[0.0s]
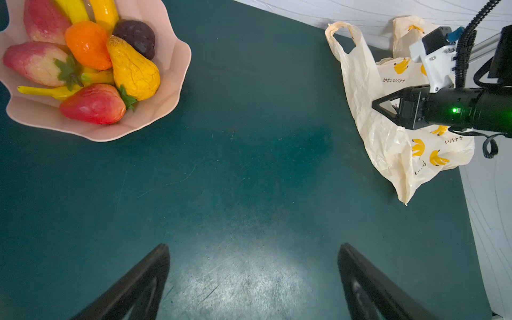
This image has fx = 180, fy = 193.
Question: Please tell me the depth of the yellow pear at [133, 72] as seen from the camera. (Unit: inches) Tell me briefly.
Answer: Roughly 10.4 inches.

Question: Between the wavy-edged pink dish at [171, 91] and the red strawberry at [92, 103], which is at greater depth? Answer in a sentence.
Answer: It would be the wavy-edged pink dish.

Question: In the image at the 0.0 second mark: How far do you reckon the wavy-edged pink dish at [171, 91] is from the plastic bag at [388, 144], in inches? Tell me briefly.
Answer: Around 18.4 inches.

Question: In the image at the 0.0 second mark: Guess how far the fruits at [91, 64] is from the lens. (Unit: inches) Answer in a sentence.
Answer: I'd estimate 10.0 inches.

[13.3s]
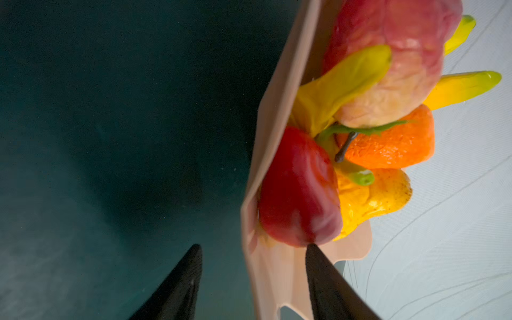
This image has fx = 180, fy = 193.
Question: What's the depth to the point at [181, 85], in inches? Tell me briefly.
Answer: Close to 3.4 inches.

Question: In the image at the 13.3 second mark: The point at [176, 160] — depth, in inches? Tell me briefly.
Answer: About 3.7 inches from the camera.

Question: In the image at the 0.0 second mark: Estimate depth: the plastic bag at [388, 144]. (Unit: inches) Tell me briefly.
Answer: Estimated at 16.2 inches.

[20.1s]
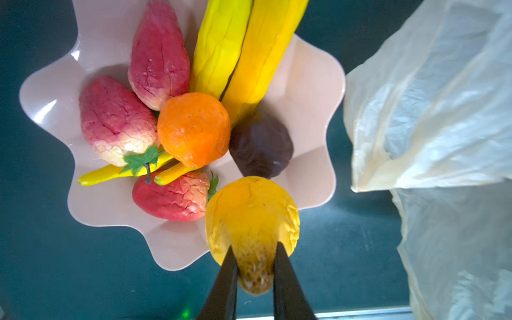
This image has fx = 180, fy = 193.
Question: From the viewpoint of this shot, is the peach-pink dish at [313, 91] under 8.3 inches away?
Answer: yes

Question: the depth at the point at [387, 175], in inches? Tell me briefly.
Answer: Depth: 5.4 inches.

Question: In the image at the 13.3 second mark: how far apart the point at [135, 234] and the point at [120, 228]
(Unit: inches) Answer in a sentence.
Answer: They're about 0.3 inches apart.

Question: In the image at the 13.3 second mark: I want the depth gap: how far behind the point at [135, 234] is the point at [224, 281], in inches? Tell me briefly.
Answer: By about 2.4 inches.

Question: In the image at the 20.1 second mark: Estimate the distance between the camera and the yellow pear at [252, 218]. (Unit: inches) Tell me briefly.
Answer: Roughly 3.7 inches.

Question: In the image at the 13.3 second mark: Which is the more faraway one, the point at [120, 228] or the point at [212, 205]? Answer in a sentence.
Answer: The point at [212, 205] is further away.

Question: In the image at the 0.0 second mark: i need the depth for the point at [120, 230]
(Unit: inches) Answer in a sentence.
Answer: I'd say 11.1 inches.

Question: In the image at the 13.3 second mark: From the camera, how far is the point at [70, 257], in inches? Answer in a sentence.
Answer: Its depth is about 3.0 inches.

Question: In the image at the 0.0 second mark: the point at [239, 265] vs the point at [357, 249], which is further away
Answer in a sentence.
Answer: The point at [357, 249] is more distant.

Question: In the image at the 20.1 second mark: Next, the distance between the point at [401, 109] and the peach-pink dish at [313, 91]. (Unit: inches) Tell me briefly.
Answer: Around 2.5 inches.

